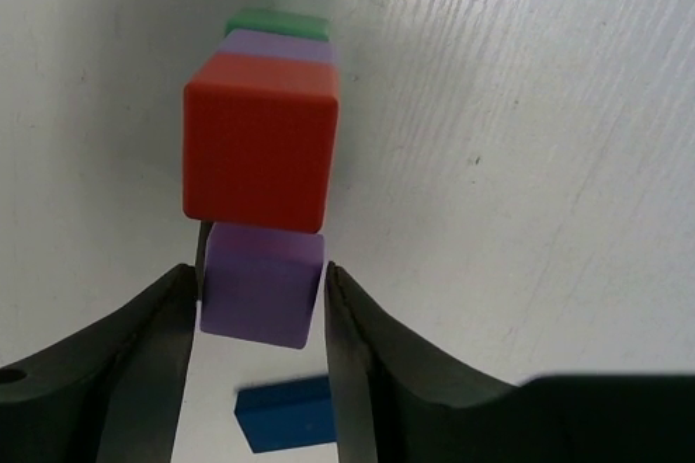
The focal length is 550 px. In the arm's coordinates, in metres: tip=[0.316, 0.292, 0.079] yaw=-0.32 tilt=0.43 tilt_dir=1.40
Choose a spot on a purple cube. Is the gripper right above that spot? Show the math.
Purple cube: pixel (261, 272)
Spot straight below the gripper: (259, 275)
Offset right in the image ≈ 0.001 m
Offset up in the image ≈ 0.006 m
Image right, in the arm's axes = (cos(yaw), sin(yaw)) = (cos(-0.32), sin(-0.32)) = (0.949, -0.315)
Image up, in the arm's axes = (-sin(yaw), cos(yaw)) = (0.315, 0.949)
Move = offset right * image right + offset up * image up = 0.001 * (0.949, -0.315) + 0.006 * (0.315, 0.949) = (0.003, 0.005) m
Goal = tip + move = (0.316, 0.292) + (0.003, 0.005) = (0.319, 0.297) m
Distance to move = sqrt(0.003^2 + 0.005^2) = 0.006 m
Lined up (within 0.02 m)? 0.006 < 0.02, so yes
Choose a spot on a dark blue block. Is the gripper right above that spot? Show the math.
Dark blue block: pixel (287, 415)
Spot straight below the gripper: (259, 275)
Offset right in the image ≈ 0.005 m
Offset up in the image ≈ -0.112 m
Image right, in the arm's axes = (cos(yaw), sin(yaw)) = (cos(-0.32), sin(-0.32)) = (0.949, -0.315)
Image up, in the arm's axes = (-sin(yaw), cos(yaw)) = (0.315, 0.949)
Move = offset right * image right + offset up * image up = 0.005 * (0.949, -0.315) + (-0.112) * (0.315, 0.949) = (-0.031, -0.108) m
Goal = tip + move = (0.316, 0.292) + (-0.031, -0.108) = (0.285, 0.184) m
Distance to move = sqrt((-0.031)^2 + (-0.108)^2) = 0.112 m
Lined up (within 0.02 m)? 0.112 >= 0.02, so no
